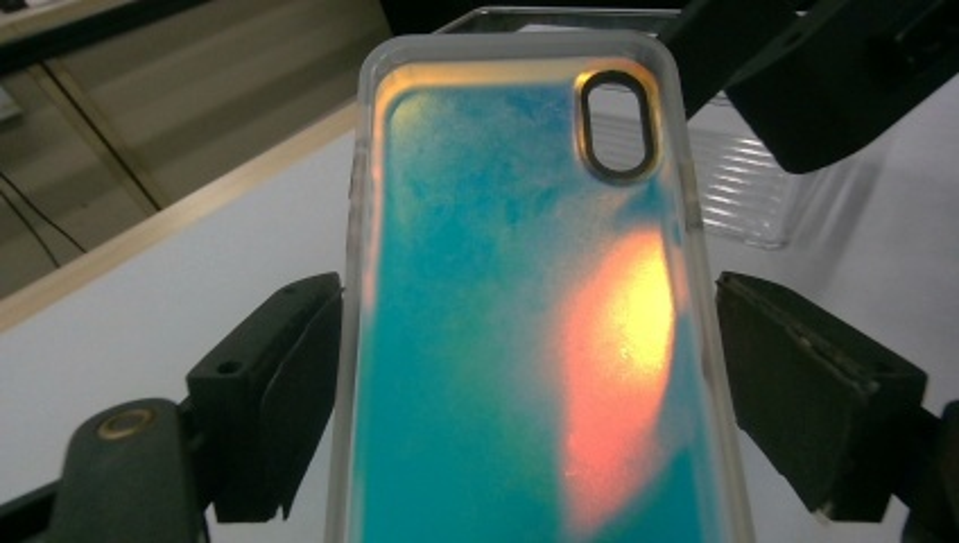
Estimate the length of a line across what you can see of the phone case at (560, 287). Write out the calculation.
Physical size ≈ 6.5 cm
Endpoints: (347, 287), (709, 287)
Size in pixels = 709 − 347 = 362 px
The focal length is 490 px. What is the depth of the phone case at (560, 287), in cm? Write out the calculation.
Distance from the camera = focal length × physical size ÷ size in pixels = 490 × 6.5 ÷ 362 = 8.8 cm
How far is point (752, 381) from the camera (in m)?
0.078
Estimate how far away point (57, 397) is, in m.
0.258
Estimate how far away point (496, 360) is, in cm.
8.6
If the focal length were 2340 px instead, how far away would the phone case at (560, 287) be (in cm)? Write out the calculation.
Distance from the camera = focal length × physical size ÷ size in pixels = 2340 × 6.5 ÷ 362 = 42.0 cm
